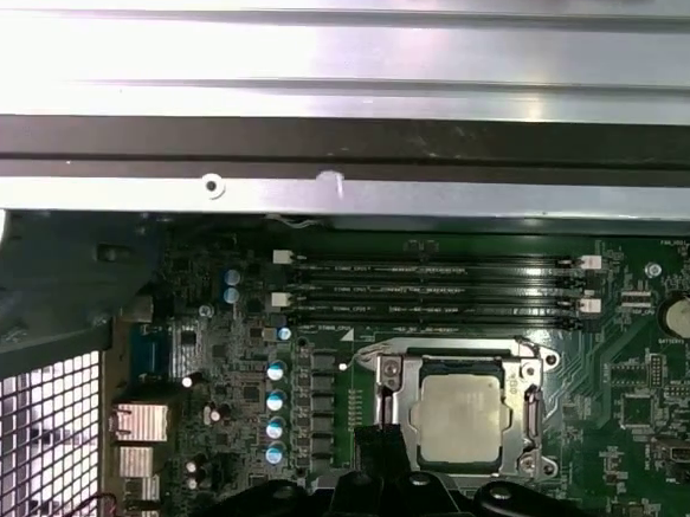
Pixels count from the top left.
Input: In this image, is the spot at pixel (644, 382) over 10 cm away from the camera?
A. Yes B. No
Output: A.
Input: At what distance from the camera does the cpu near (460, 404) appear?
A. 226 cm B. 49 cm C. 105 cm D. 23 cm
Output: D.
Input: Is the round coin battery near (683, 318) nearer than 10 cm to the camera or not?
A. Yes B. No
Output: B.
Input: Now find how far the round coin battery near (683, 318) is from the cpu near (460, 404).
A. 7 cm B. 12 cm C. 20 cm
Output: B.
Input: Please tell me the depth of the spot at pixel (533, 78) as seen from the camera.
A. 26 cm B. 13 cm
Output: A.
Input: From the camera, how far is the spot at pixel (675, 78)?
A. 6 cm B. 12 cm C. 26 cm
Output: C.
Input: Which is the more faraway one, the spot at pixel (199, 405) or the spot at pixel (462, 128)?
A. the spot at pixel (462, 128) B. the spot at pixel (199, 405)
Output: B.
